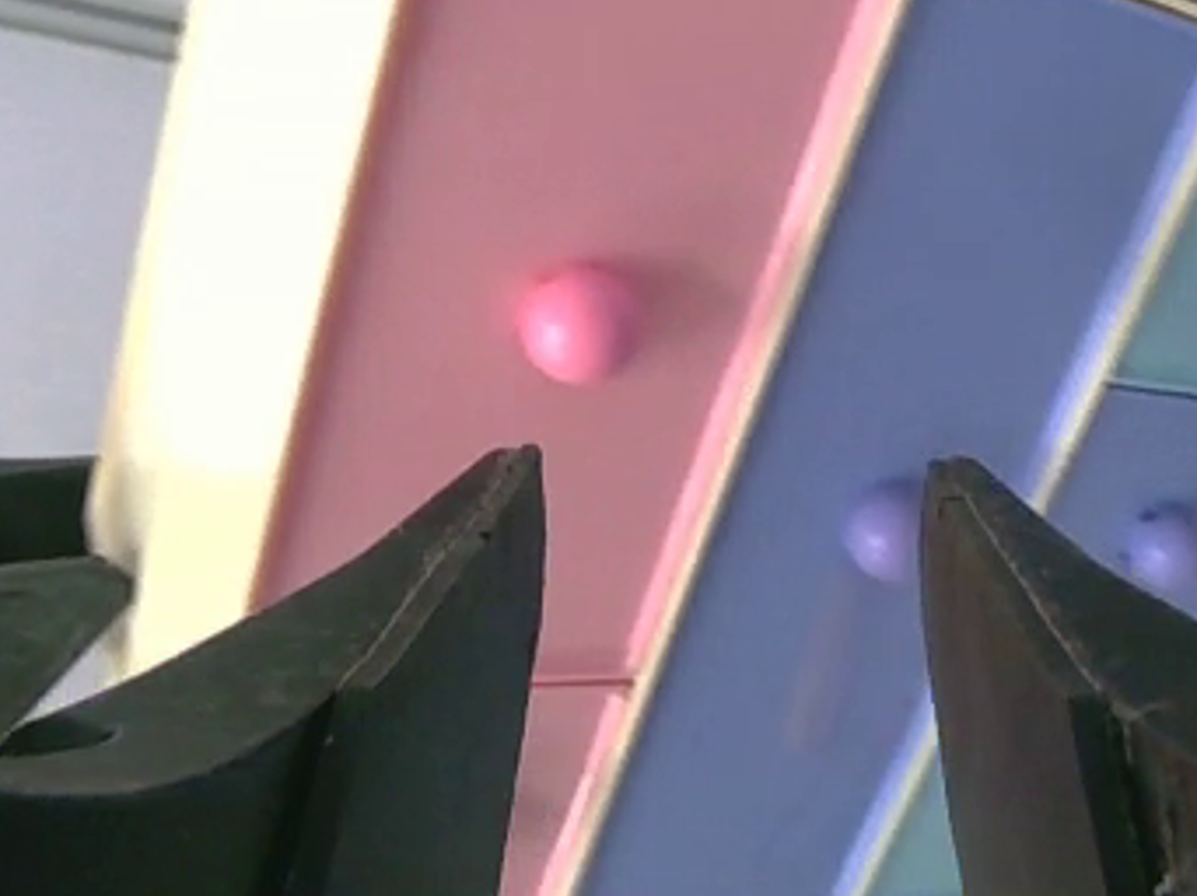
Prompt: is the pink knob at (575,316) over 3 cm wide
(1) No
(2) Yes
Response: (1)

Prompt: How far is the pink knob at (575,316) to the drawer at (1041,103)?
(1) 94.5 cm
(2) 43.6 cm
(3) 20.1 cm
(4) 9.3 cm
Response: (4)

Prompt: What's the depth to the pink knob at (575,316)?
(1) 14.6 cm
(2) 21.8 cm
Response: (2)

